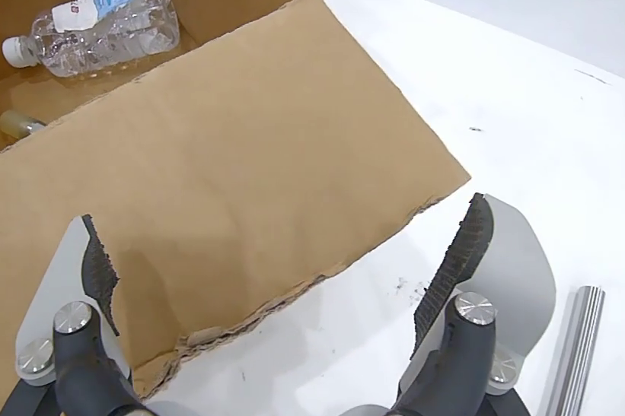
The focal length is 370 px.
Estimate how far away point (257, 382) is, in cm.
25.3
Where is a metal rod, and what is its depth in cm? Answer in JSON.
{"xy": [572, 360], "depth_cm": 23.5}
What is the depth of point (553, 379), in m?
0.234
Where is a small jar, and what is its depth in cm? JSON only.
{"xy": [16, 122], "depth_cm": 36.4}
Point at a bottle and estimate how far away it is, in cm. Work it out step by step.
Position in the image: (98, 29)
Endpoints: (6, 59), (175, 10)
Apparent size = sqrt((175 - 6)^2 + (59 - 10)^2) = 176 px
Physical size: about 18.0 cm
Depth = focal length * physical size / apparent size = 370 * 18.0 / 176 = 37.8 cm
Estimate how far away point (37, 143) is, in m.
0.168
